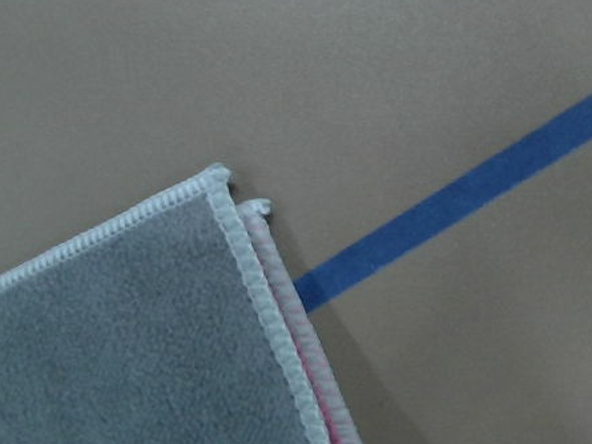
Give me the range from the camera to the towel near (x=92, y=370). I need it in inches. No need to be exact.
7 in
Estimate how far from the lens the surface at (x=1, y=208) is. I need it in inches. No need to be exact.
8 in
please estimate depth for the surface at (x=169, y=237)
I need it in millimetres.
182 mm
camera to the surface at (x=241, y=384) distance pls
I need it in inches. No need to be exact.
7 in
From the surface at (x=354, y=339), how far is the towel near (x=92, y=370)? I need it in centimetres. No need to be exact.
8 cm
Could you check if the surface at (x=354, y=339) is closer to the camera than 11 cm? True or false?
false
